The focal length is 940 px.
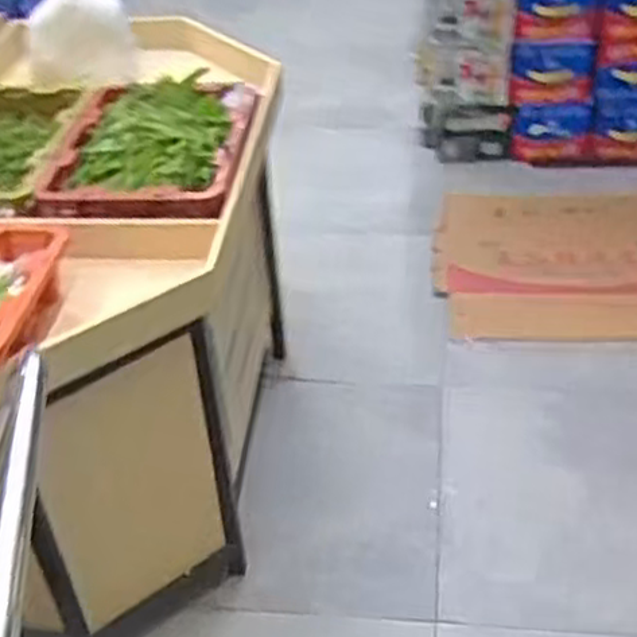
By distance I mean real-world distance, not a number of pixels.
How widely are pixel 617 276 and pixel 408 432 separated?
77.1cm

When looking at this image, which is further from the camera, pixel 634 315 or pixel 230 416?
pixel 634 315

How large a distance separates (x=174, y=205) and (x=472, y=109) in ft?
4.67

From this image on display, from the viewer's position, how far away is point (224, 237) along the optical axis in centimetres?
131.8

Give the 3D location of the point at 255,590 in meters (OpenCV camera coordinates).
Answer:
(-0.109, 0.470, 1.588)

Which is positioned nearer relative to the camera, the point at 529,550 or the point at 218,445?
the point at 218,445

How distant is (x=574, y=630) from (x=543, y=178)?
1346 mm

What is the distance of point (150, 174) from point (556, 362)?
3.357ft

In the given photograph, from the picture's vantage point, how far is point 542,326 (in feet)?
7.00

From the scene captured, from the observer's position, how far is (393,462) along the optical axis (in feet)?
6.07

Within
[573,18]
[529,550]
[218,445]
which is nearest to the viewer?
[218,445]

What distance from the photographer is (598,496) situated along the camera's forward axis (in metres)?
1.79

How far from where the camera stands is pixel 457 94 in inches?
101.57

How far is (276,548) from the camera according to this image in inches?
64.30

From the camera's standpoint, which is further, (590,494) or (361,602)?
(590,494)

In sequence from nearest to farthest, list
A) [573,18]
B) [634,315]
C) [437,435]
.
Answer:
[437,435] < [634,315] < [573,18]

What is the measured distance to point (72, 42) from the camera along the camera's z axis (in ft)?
5.85

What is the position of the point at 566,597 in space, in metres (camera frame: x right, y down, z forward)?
(0.430, 0.483, 1.598)

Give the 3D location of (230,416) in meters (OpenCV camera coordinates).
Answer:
(-0.146, 0.164, 1.557)

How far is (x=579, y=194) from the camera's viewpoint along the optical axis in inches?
98.18

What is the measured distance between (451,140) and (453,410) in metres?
0.93

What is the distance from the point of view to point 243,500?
1.67m

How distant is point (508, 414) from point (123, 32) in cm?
106.2
